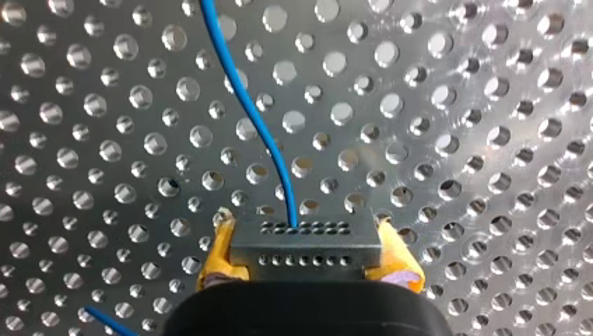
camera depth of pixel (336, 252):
4.5 in
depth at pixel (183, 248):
7.7 in
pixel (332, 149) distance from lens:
7.0 in
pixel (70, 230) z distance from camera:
7.7 in
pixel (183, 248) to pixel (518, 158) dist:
6.0 in
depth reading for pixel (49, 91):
6.9 in
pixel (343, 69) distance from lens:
6.5 in
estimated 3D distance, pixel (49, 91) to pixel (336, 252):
5.5 in
